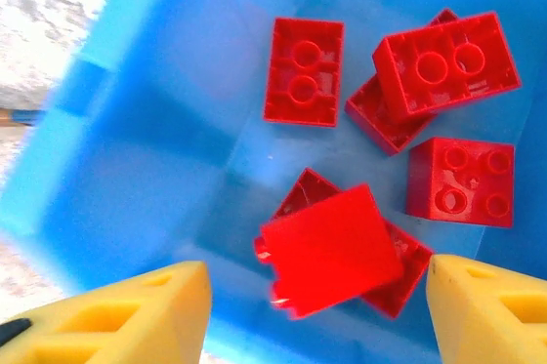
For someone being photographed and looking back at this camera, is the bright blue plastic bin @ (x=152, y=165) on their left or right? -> right
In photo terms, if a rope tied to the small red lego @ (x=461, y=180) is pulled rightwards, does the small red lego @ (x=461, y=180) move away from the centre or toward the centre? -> away from the centre
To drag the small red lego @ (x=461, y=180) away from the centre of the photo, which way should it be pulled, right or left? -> right
